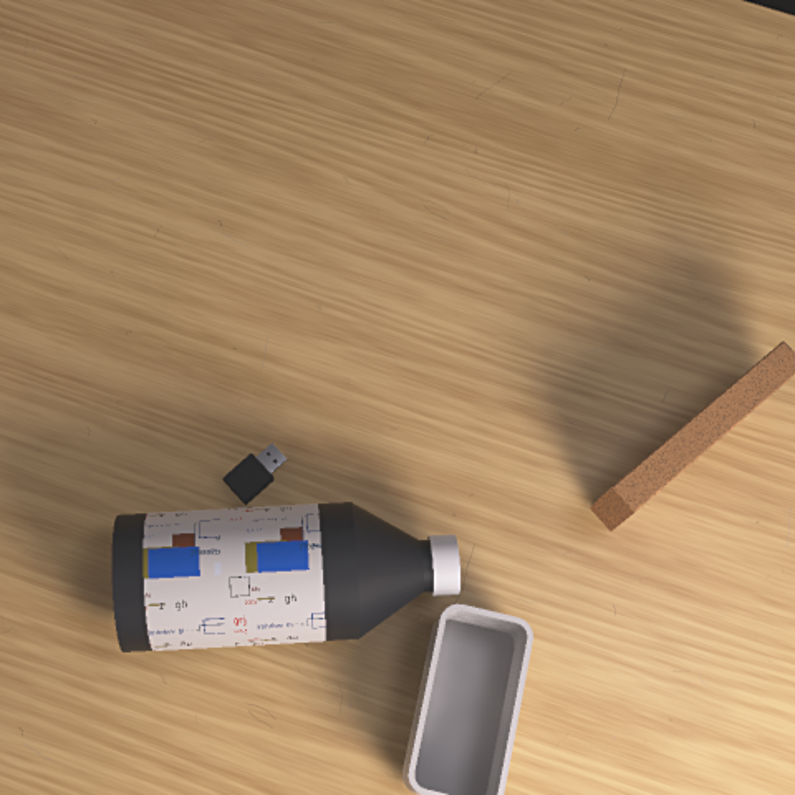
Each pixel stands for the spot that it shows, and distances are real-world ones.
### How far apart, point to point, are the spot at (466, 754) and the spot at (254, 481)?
17.6cm

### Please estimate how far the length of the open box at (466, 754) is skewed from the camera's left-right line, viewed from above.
78°

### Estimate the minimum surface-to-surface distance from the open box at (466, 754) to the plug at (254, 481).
11.2cm

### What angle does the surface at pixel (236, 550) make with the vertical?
77°

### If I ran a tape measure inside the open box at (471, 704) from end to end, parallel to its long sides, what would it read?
8.6cm

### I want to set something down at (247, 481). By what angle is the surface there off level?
0°

